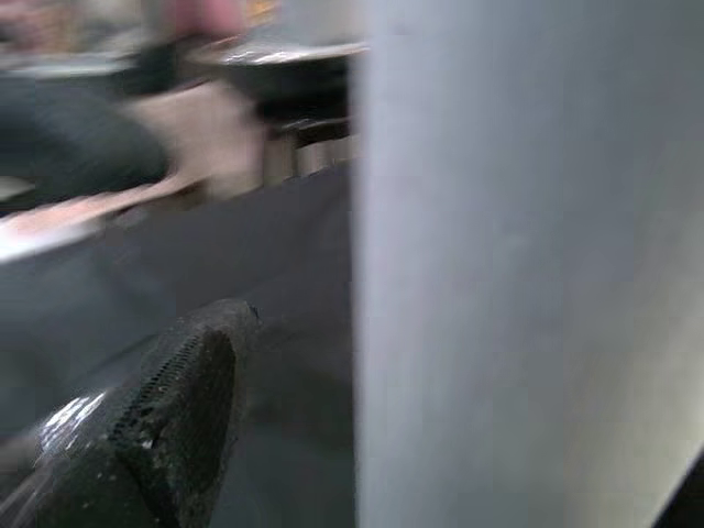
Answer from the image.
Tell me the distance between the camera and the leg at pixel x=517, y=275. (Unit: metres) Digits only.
0.051
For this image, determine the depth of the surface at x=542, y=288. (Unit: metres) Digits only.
0.052
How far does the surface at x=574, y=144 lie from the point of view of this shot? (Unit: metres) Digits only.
0.044
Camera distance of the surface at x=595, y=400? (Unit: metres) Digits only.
0.061
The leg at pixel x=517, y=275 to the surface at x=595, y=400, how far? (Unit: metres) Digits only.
0.026
